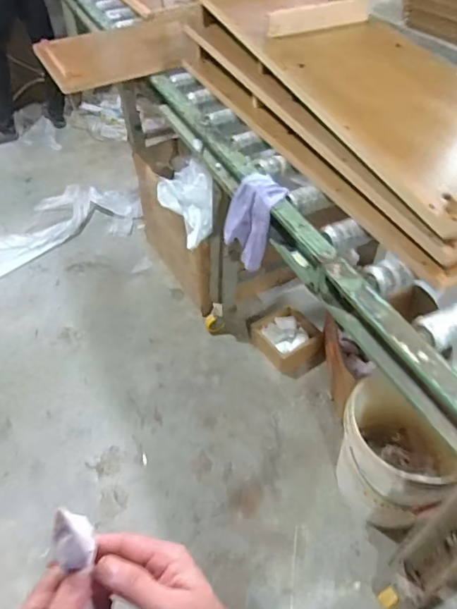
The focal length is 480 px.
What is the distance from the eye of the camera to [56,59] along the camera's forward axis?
1586 millimetres

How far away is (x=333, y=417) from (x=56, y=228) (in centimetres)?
147.7

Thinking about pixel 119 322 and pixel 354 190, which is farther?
pixel 119 322

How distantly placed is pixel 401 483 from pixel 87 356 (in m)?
1.151

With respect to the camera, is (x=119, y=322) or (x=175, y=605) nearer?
(x=175, y=605)

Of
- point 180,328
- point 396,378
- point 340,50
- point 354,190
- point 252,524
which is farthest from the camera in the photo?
point 180,328

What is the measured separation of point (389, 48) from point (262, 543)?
1.339 metres

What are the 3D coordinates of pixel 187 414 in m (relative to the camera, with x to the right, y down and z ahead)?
(-0.135, 0.359, 1.560)

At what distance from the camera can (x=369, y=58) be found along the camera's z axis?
118.4 cm

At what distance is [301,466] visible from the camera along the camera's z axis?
1.426m

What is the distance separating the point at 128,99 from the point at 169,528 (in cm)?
170.8

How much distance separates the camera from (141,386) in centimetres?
165.4

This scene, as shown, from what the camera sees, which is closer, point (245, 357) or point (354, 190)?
point (354, 190)

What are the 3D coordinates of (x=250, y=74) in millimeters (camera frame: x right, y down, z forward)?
(59, -629, 1303)

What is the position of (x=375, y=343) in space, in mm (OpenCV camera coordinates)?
(286, 76, 928)

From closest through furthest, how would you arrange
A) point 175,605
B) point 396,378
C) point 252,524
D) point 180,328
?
point 175,605 → point 396,378 → point 252,524 → point 180,328

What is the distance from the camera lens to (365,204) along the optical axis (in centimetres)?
100.2

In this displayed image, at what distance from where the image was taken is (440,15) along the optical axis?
1648 millimetres

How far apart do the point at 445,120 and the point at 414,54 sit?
0.799 ft

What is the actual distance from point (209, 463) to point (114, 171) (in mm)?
1848

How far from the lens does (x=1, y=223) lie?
222.2 cm

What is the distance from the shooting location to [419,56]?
1.202 metres

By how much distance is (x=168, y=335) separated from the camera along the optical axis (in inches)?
70.72
